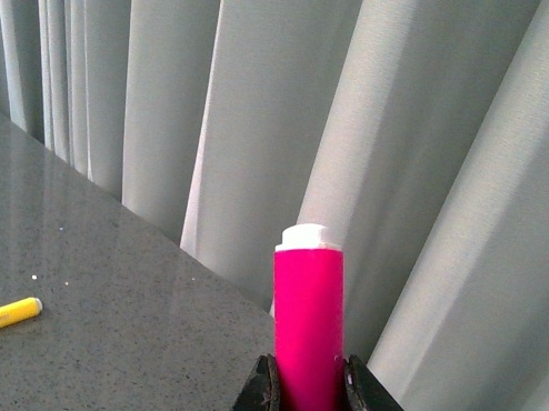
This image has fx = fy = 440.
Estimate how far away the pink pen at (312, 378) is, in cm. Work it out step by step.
Real size ≈ 1.3 cm
Opposite edges: (279, 378), (341, 378)
Apparent size = 341 - 279 = 62 px
Distance from the camera = focal length × real size / apparent size = 440 × 1.3 / 62 = 9.2 cm
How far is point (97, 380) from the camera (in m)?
0.343
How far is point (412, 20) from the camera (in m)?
0.284
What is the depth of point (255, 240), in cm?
48.4
